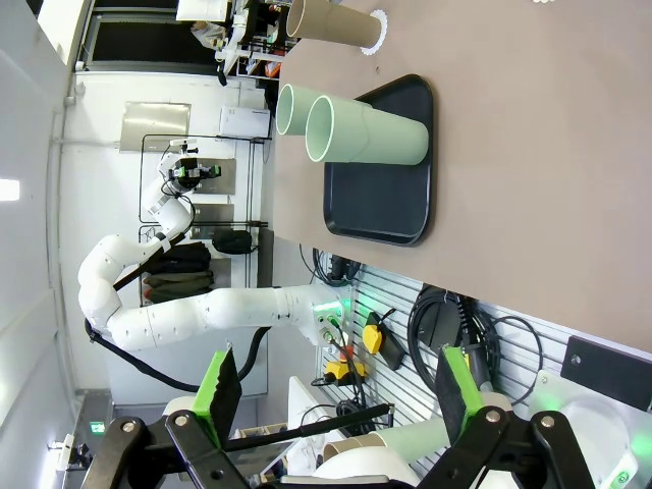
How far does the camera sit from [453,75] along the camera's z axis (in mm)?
438

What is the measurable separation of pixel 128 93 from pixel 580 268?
174.21 inches

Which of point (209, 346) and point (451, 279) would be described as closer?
point (451, 279)

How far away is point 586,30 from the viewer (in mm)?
252

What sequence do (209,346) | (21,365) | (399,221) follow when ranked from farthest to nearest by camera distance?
(209,346) > (21,365) > (399,221)

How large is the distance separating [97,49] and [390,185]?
4.64 metres

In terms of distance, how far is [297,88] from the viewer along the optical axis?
548mm

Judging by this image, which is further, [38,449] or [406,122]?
[38,449]

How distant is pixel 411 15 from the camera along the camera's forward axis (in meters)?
0.50

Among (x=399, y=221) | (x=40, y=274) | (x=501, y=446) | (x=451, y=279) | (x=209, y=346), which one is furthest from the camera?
(x=209, y=346)

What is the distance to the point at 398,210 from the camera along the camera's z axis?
1.864ft

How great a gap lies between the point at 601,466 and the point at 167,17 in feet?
17.18

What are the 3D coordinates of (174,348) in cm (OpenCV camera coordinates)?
(-172.5, 108.2, 381.2)

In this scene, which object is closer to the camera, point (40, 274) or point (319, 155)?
point (319, 155)

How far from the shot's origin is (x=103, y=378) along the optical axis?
148.53 inches

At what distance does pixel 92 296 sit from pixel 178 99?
12.118 ft

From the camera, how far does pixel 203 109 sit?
388.5 centimetres

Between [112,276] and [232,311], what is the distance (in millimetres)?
355

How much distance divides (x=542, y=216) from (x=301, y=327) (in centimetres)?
78.0

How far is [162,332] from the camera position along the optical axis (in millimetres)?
835

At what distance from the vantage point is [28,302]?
2.52 meters

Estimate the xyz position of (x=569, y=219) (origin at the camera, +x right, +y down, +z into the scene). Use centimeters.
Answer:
(24.0, -3.3, 30.6)

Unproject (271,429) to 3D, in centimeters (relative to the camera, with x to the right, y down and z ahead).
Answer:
(-54.4, 172.1, 327.7)
